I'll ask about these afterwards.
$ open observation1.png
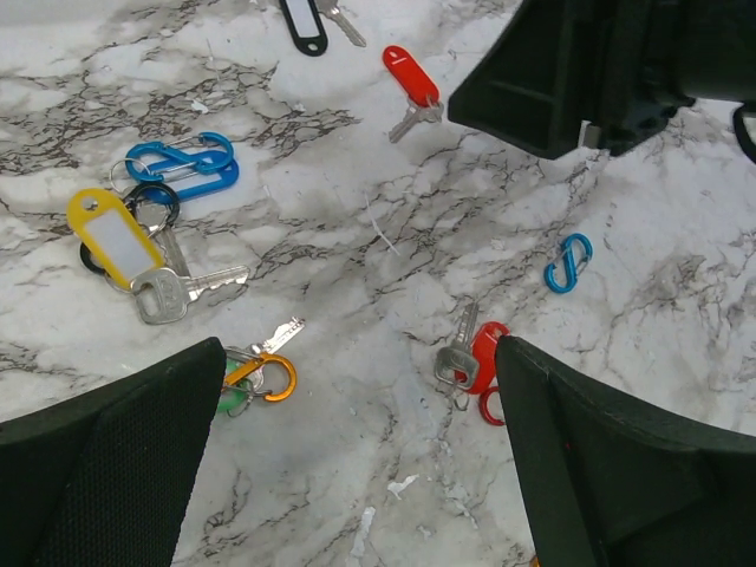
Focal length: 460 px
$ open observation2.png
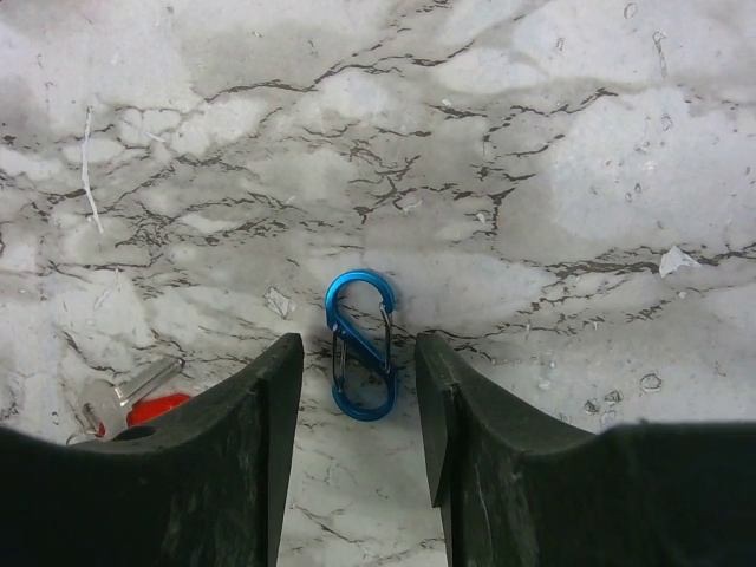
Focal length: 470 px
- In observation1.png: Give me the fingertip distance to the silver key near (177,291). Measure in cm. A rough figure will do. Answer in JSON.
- {"estimate_cm": 11}
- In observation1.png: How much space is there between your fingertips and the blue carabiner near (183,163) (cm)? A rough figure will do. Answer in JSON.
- {"estimate_cm": 14}
